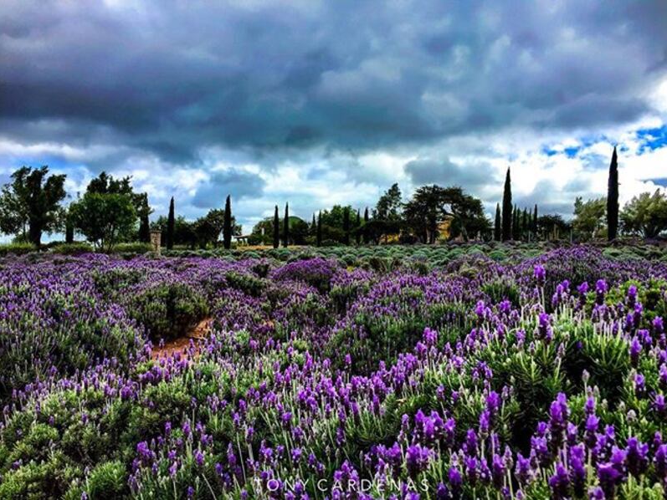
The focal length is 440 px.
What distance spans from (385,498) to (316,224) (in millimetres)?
77802

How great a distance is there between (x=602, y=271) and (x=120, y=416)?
271 inches

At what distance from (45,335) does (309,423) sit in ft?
13.3

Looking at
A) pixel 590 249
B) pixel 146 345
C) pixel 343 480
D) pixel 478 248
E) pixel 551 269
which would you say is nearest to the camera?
pixel 343 480

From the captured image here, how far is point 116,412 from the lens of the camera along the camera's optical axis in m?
3.84

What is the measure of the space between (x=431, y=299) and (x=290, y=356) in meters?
2.42

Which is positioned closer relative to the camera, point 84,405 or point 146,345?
point 84,405

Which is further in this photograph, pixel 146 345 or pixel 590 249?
pixel 590 249

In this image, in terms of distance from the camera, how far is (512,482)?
2.12 m

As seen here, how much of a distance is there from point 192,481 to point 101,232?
49.4 meters

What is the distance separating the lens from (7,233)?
193ft

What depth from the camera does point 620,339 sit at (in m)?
2.64

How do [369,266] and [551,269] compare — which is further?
[369,266]

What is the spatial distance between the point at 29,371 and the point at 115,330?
3.83 feet

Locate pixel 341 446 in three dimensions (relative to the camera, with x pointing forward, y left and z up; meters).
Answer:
(2.69, -0.05, -1.20)

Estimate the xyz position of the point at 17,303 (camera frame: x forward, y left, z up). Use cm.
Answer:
(641, 460, -79)

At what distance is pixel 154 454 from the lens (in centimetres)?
302

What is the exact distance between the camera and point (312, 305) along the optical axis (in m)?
8.16

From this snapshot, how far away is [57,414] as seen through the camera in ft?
12.5

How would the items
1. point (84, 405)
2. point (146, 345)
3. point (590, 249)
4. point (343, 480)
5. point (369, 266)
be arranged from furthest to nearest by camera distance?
point (369, 266) → point (590, 249) → point (146, 345) → point (84, 405) → point (343, 480)

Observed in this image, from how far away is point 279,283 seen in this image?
34.9ft

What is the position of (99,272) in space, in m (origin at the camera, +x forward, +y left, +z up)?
(9.88, 5.26, -0.52)

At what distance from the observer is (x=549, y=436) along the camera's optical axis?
1.82 metres
